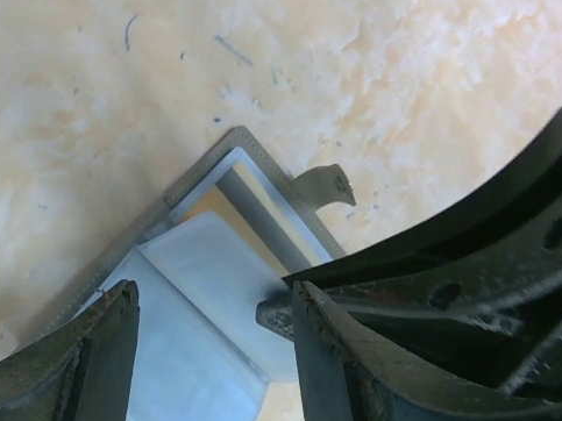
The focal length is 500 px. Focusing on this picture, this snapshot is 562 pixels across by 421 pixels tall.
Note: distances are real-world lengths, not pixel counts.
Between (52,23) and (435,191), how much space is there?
24.0 cm

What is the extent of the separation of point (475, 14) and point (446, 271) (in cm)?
28.4

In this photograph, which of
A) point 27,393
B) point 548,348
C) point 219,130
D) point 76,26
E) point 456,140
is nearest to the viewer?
point 27,393

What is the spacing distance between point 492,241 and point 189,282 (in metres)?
0.114

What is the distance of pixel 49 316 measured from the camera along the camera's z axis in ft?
0.649

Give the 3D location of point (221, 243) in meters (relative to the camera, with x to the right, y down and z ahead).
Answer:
(-0.023, 0.013, 0.191)

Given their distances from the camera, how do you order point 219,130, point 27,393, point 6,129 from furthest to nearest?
1. point 219,130
2. point 6,129
3. point 27,393

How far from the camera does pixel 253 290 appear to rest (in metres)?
0.197

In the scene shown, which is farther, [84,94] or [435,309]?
[84,94]

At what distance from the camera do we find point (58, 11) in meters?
0.214

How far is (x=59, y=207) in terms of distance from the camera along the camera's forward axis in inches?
8.07

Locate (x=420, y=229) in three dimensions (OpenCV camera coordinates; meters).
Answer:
(0.044, 0.006, 0.167)

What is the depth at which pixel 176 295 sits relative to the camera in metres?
0.212

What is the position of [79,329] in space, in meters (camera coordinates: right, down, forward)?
(-0.041, 0.024, 0.097)

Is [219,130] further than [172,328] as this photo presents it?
Yes

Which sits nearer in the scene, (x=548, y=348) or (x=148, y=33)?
(x=548, y=348)

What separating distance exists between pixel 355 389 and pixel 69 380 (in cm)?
4.7

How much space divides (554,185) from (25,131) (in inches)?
7.45

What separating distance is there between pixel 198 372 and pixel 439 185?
0.663 feet

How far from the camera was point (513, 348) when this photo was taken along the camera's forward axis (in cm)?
14.2

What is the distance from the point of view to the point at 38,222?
20.0 centimetres

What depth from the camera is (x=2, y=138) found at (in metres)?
0.195

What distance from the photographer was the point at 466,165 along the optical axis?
35.0cm
